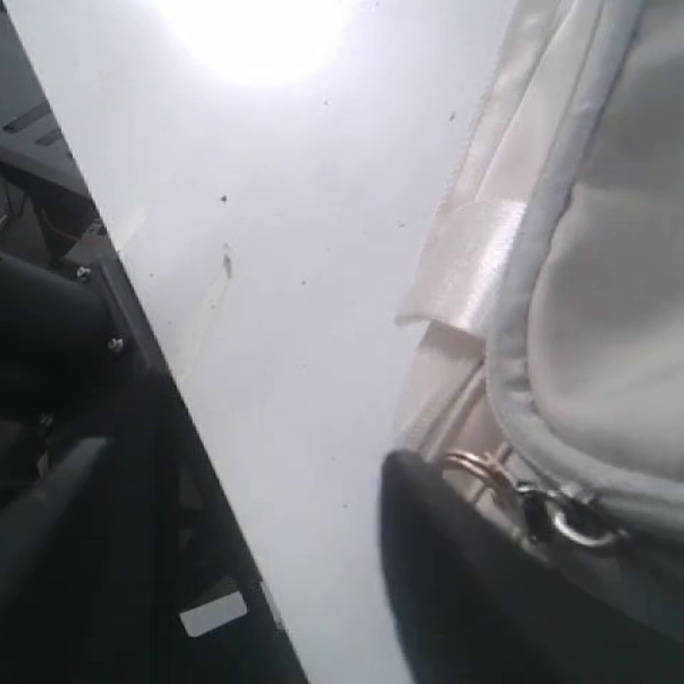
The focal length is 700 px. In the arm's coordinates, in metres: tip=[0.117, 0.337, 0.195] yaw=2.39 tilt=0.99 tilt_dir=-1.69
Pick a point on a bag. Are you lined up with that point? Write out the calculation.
Bag: pixel (556, 405)
Where the gripper would land if it went straight down: (595, 557)
Offset right in the picture ≈ 0.041 m, after correcting for the viewing angle (in raw pixels, the point is left of the landing spot)
Offset up in the picture ≈ 0.019 m
Picture right, in the arm's axes = (cos(yaw), sin(yaw)) = (cos(2.39), sin(2.39)) = (-0.731, 0.683)
Picture up, in the arm's axes = (-sin(yaw), cos(yaw)) = (-0.683, -0.731)
Move = offset right × picture right + offset up × picture up = 0.041 × (-0.731, 0.683) + 0.019 × (-0.683, -0.731) = (-0.043, 0.014) m
Target = tip + move = (0.117, 0.337) + (-0.043, 0.014) = (0.074, 0.351) m
Length of the move = √((-0.043)² + 0.014²) = 0.045 m
Lined up (within 0.02 m)? 0.045 ≥ 0.02, so no
